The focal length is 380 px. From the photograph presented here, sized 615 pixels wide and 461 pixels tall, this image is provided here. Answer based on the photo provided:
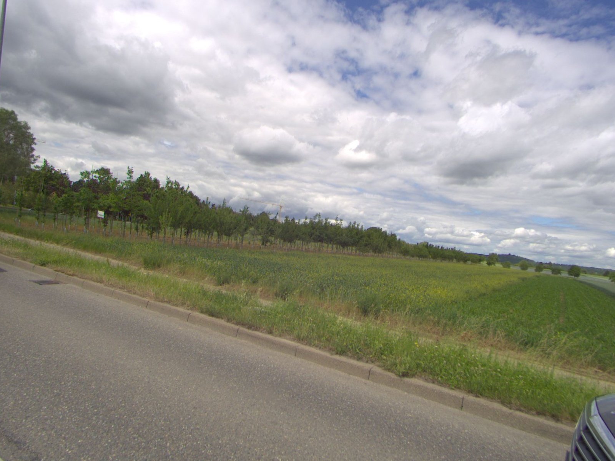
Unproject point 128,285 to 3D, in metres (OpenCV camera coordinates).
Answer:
(-3.41, 1.01, 7.13)

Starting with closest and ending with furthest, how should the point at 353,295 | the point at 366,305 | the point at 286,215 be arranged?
the point at 366,305 < the point at 353,295 < the point at 286,215

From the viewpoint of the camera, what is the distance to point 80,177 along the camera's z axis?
29473mm

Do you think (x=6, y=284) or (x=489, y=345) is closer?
(x=6, y=284)

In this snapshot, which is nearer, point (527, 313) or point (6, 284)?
point (6, 284)

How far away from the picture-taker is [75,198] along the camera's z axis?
96.1 feet

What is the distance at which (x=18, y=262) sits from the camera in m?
8.83

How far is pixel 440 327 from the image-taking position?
11.3 metres

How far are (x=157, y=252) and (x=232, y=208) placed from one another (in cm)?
2669

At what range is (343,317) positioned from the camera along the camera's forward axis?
40.8ft

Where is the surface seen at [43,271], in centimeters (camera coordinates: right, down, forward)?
(-579, 85, 818)

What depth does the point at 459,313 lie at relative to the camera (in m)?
13.1

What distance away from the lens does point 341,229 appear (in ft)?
230

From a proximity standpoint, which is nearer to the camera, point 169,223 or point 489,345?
point 489,345

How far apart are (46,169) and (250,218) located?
37.2 meters

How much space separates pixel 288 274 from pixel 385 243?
59449mm

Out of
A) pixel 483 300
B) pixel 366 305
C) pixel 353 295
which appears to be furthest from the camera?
pixel 483 300

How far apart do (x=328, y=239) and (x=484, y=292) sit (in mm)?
34012

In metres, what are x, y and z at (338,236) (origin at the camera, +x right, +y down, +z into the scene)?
(4.99, 0.97, 62.06)

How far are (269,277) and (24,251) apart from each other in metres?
8.38

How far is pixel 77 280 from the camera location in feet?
24.7

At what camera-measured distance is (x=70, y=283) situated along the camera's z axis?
7.56 metres

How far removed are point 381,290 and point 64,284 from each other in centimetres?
997
